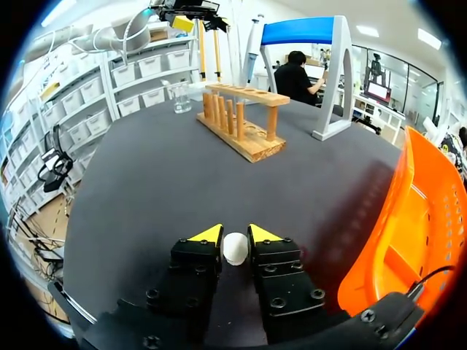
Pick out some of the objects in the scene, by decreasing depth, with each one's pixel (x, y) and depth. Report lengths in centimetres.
white storage bin: [156, 96]; 148.0 cm
white storage bin: [178, 60]; 140.3 cm
white storage bin: [131, 105]; 138.6 cm
white metal shelf: [136, 82]; 127.8 cm
white storage bin: [149, 65]; 126.1 cm
white storage bin: [123, 75]; 113.5 cm
glass beaker: [182, 103]; 43.1 cm
wooden test tube rack: [255, 144]; 22.7 cm

